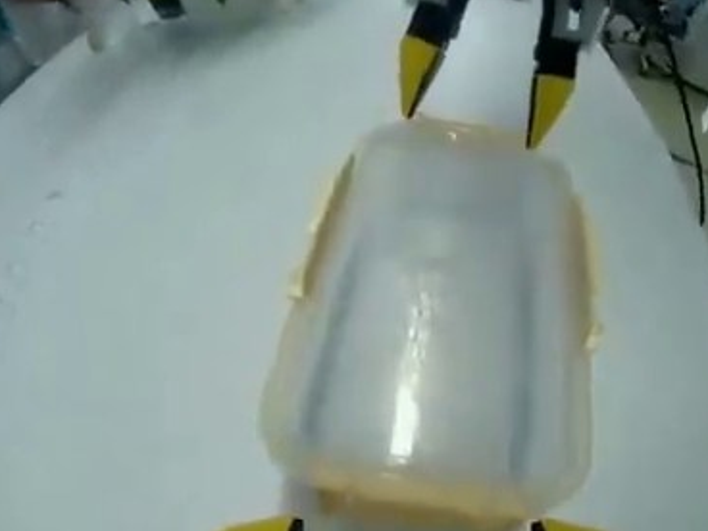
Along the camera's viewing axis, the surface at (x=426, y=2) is 0.185 m out.
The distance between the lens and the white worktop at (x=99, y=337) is 0.222 m.
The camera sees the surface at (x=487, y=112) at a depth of 0.339 m.
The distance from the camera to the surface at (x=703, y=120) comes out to 2.220 m.
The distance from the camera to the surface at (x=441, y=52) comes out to 0.197 m.
